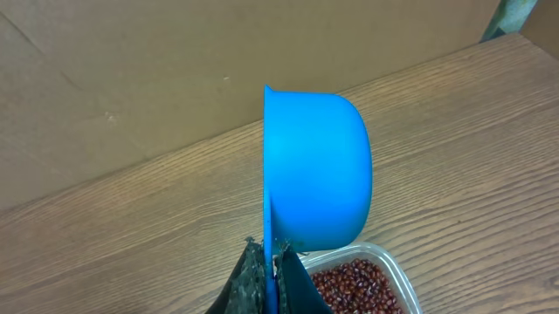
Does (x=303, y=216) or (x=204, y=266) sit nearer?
(x=303, y=216)

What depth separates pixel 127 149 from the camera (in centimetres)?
49.8

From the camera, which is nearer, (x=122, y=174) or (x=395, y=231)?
(x=395, y=231)

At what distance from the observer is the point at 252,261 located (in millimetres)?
78

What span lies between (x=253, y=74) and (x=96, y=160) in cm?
31.9

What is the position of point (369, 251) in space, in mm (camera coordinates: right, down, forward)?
(102, 105, 309)

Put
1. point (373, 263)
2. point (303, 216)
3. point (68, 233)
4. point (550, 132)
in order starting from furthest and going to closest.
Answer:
point (68, 233)
point (550, 132)
point (373, 263)
point (303, 216)

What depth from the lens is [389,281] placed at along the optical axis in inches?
12.10

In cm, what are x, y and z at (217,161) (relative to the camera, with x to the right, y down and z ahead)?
(-10.5, 1.1, 49.5)

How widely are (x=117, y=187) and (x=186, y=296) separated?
9.71 inches

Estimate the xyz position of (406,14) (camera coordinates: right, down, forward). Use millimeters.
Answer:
(200, -218, 434)

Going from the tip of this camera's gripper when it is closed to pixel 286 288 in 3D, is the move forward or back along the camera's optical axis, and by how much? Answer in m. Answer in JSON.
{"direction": "back", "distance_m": 0.031}

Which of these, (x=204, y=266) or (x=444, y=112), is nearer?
(x=204, y=266)

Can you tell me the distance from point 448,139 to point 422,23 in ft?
0.631

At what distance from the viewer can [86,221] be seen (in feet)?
1.578

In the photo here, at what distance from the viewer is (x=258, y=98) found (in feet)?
1.608

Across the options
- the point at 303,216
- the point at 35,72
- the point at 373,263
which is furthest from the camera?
the point at 35,72

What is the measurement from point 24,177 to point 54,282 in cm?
18.8

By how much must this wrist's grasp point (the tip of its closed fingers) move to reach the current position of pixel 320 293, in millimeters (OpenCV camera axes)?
(50, 121, 224)

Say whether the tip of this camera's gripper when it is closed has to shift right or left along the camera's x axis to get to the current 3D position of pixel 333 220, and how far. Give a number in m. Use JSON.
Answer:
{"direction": "right", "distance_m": 0.020}

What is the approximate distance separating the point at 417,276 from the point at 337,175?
1.058 ft

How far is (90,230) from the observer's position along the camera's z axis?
1.542ft

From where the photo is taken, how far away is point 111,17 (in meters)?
0.331

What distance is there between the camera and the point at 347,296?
0.312 meters

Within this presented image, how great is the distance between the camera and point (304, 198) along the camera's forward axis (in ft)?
0.312

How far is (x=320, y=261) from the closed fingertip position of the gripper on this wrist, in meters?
0.241

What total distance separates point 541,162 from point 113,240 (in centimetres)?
64.4
